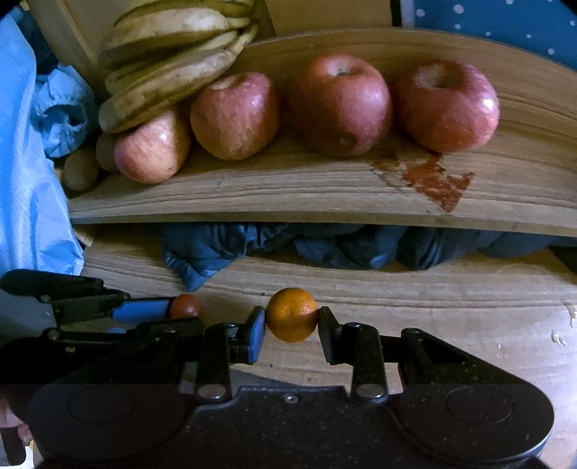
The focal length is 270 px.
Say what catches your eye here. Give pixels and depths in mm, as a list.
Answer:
- small orange citrus fruit (291, 314): 136 mm
- reddish stain (436, 184): 140 mm

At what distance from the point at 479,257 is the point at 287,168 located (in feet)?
0.529

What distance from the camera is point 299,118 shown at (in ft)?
0.485

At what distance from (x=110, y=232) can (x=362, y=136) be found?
1.059ft

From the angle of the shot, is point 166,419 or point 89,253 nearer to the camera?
point 166,419

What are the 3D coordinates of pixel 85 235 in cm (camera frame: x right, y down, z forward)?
(-27.9, -1.8, 28.6)

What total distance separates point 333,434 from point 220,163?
0.191 metres

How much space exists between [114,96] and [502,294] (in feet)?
1.022

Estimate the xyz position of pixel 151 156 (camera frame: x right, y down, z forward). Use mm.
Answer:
(-101, -66, 166)

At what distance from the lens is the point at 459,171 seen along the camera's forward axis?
14.0 cm

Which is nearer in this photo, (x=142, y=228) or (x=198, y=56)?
(x=198, y=56)

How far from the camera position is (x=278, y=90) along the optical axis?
170 mm

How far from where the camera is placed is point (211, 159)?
0.651 ft

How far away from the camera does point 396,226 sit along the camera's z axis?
168 mm

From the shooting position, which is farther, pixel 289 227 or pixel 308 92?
pixel 289 227

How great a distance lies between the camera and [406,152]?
0.156 meters

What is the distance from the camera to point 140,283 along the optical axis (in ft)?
0.786

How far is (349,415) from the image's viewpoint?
0.048 meters
